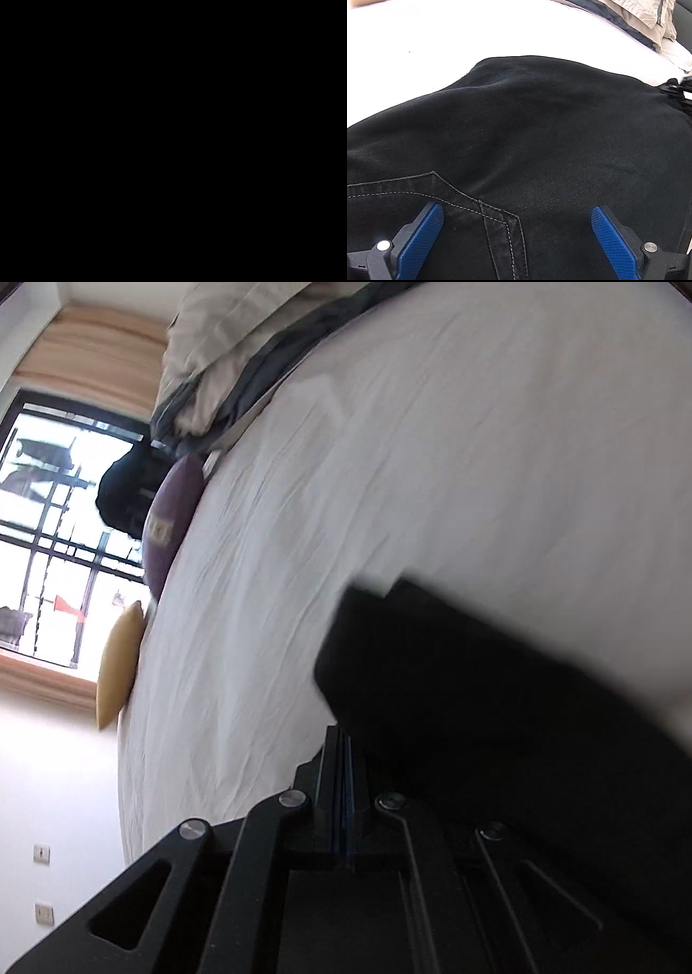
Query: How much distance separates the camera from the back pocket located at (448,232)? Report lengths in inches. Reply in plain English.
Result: 4.0 in.
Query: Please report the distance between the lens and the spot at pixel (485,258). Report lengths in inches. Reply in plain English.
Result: That's 3.7 in.
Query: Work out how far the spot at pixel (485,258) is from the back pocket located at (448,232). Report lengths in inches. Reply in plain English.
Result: About 1.1 in.
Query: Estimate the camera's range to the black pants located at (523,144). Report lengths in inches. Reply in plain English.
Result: About 5.5 in from the camera.
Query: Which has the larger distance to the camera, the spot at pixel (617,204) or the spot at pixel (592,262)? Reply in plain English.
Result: The spot at pixel (617,204) is more distant.
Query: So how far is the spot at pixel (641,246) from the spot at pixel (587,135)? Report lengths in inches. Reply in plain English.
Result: Somewhere around 4.2 in.
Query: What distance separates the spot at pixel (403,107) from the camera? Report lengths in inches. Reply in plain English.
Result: Close to 4.9 in.
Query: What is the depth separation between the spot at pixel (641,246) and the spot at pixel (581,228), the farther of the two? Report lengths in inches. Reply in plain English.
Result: Approximately 1.9 in.
